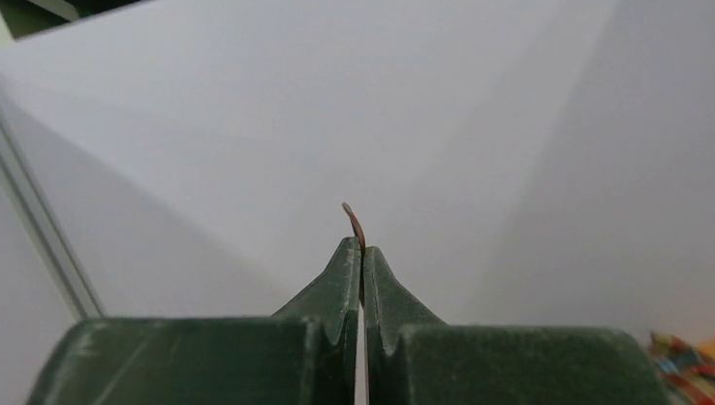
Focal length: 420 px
### Along the viewing direction, how far away is the point at (692, 172) in cm? Format: JSON
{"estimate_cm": 77.7}

### What's the depth to the point at (444, 82) in cm? Format: JSON
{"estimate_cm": 67.7}

### Figure out whether the point at (127, 353) or the point at (276, 115) is nearer the camera. Format: JSON
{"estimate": "point at (127, 353)"}

### Find the distance between the point at (352, 275) and the camera. Use cm. Format: JSON
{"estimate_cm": 11.0}

### What distance is the point at (487, 306) from the camera at in cm? Format: JSON
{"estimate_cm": 76.7}

### Estimate the distance from the camera to the point at (509, 173). Use cm. Format: JSON
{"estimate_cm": 72.7}

### What's the spatial distance between the point at (444, 82) and the point at (352, 275) in cm? Format: JSON
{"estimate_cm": 62.3}

### How far from the point at (487, 306) is the point at (509, 173) in cm? Format: JSON
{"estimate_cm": 24.7}

